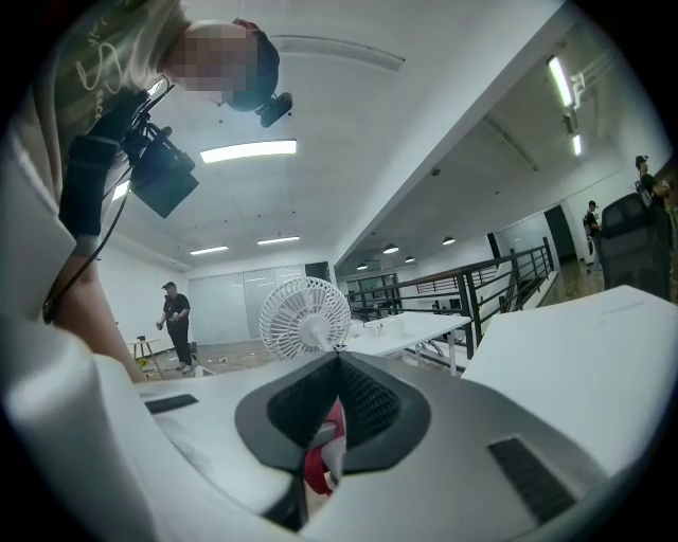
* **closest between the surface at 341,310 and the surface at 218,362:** The surface at 341,310
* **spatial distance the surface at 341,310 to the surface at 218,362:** 366 cm
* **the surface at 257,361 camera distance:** 247 cm
